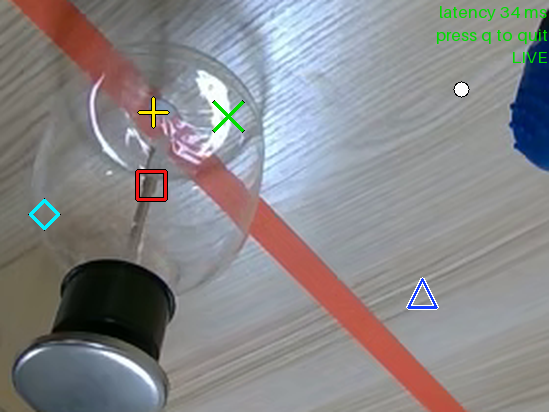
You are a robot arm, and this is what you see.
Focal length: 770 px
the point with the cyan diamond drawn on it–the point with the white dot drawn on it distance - 18.8 cm.
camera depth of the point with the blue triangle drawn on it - 43.0 cm.
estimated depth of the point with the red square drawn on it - 28.2 cm.
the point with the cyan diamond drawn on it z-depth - 29.6 cm.
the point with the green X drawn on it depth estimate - 31.1 cm.
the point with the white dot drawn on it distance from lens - 34.6 cm.
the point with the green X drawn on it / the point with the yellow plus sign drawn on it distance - 3.1 cm.
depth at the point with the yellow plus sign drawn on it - 30.0 cm.
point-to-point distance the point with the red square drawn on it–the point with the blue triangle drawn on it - 20.3 cm.
